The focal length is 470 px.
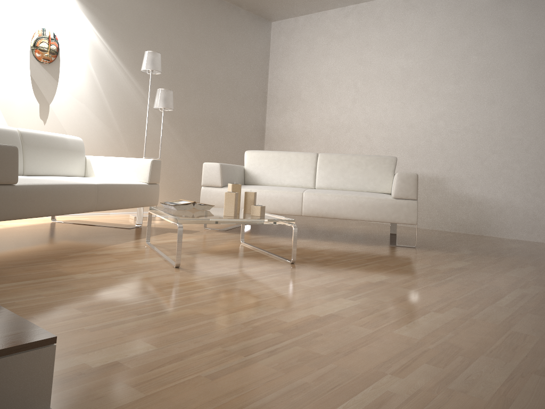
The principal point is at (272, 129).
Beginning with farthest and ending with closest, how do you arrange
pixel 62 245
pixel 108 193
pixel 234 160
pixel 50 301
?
pixel 234 160, pixel 108 193, pixel 62 245, pixel 50 301

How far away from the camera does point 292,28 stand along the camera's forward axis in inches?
267

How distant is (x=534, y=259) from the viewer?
133 inches

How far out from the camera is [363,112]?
19.3 feet

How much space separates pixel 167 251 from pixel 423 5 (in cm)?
425

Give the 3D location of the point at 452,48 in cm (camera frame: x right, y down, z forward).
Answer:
(204, -92, 527)

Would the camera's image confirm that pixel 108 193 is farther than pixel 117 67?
No

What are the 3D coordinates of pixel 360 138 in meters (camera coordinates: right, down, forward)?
(1.11, 0.10, 5.88)

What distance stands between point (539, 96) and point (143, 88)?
13.7 ft

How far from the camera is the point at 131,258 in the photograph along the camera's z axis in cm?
257

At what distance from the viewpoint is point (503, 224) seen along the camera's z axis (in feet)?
15.5

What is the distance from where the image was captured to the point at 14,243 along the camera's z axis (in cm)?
284

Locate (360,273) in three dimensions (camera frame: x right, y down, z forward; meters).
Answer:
(0.47, 0.77, 2.49)

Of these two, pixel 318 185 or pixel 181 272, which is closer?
pixel 181 272

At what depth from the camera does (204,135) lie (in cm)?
594

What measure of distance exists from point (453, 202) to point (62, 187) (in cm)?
398

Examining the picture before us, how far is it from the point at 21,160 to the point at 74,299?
191 centimetres

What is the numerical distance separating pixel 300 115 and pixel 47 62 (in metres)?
3.32

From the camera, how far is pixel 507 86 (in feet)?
15.9

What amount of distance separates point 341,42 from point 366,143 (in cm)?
141

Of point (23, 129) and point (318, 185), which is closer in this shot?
point (23, 129)

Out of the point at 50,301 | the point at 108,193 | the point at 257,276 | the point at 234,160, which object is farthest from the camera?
the point at 234,160

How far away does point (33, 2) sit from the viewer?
433 cm
